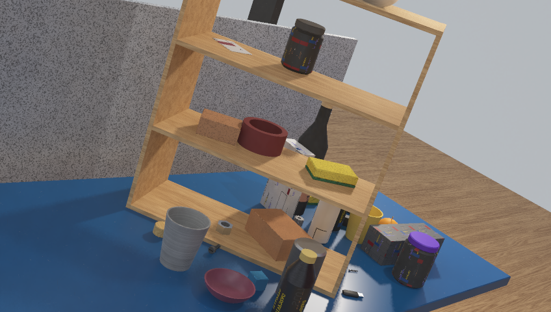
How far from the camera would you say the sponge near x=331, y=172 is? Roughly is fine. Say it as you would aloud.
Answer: One hundred forty-four centimetres.
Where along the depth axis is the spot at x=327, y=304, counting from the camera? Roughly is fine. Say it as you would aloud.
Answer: One hundred thirty-eight centimetres.
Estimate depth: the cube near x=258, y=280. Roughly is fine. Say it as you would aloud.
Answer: One hundred thirty-three centimetres.
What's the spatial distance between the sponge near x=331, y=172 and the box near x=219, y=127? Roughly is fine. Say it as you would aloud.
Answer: Twenty-five centimetres.
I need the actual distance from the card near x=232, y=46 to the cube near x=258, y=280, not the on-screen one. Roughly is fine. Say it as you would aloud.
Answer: Forty-nine centimetres.
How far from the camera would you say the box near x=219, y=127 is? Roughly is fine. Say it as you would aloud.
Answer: One hundred forty-five centimetres.
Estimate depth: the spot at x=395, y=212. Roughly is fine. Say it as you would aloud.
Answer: One hundred ninety-nine centimetres.
